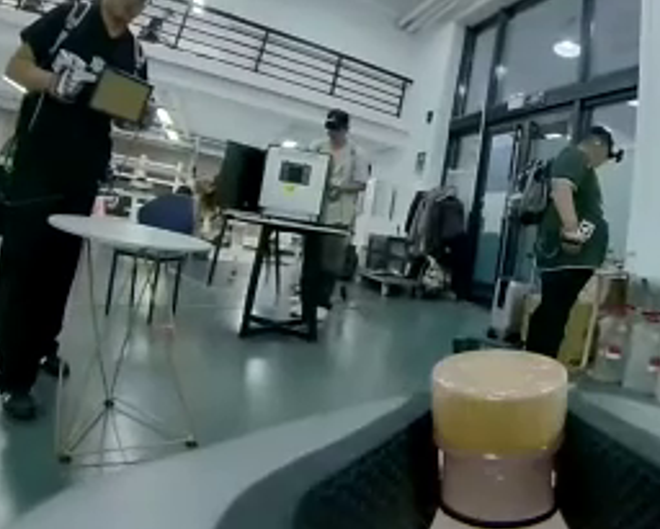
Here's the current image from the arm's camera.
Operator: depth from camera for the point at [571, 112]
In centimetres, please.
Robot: about 323.2 centimetres
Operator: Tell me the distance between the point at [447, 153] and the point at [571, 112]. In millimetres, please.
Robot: about 2100 millimetres
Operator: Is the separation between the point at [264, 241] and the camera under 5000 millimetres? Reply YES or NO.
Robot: YES
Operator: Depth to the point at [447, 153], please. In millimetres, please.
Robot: about 5179 millimetres
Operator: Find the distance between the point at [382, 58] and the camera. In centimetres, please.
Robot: about 582.8 centimetres
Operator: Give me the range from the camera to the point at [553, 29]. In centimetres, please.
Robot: about 354.7 centimetres
